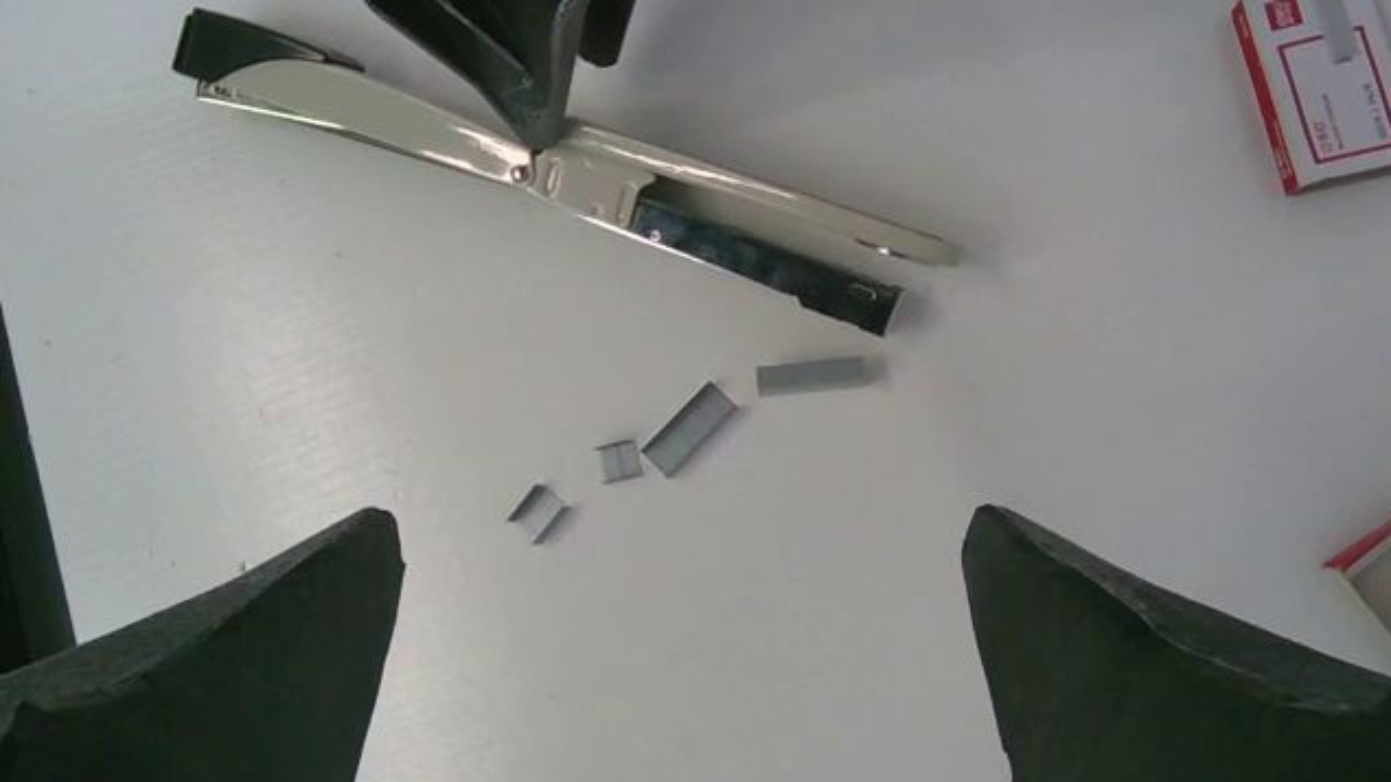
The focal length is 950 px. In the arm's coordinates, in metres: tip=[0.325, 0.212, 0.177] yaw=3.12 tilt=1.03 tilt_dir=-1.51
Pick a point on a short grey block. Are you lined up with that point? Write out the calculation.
Short grey block: at (835, 375)
Where the gripper would land if lowered straight down: (753, 540)
Gap right in the picture ~ 0.029 m
Gap up in the picture ~ 0.055 m
Picture right, in the arm's axes = (cos(yaw), sin(yaw)) = (cos(3.12), sin(3.12)) = (-1.000, 0.022)
Picture up, in the arm's axes = (-sin(yaw), cos(yaw)) = (-0.022, -1.000)
Move = gap right * picture right + gap up * picture up = 0.029 * (-1.000, 0.022) + 0.055 * (-0.022, -1.000) = (-0.030, -0.054) m
New position = tip + move = (0.325, 0.212) + (-0.030, -0.054) = (0.295, 0.158) m
Distance to move = sqrt((-0.030)**2 + (-0.054)**2) = 0.062 m
Lined up (within 0.02 m)? 0.062 >= 0.02, so no
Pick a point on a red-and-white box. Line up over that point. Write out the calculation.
Red-and-white box: at (1313, 31)
Where the gripper would land if lowered straight down: (753, 540)
Gap right in the picture ~ 0.187 m
Gap up in the picture ~ 0.163 m
Picture right, in the arm's axes = (cos(yaw), sin(yaw)) = (cos(3.12), sin(3.12)) = (-1.000, 0.022)
Picture up, in the arm's axes = (-sin(yaw), cos(yaw)) = (-0.022, -1.000)
Move = gap right * picture right + gap up * picture up = 0.187 * (-1.000, 0.022) + 0.163 * (-0.022, -1.000) = (-0.191, -0.159) m
New position = tip + move = (0.325, 0.212) + (-0.191, -0.159) = (0.134, 0.053) m
Distance to move = sqrt((-0.191)**2 + (-0.159)**2) = 0.249 m
Already lined up (within 0.02 m)? 0.249 >= 0.02, so no
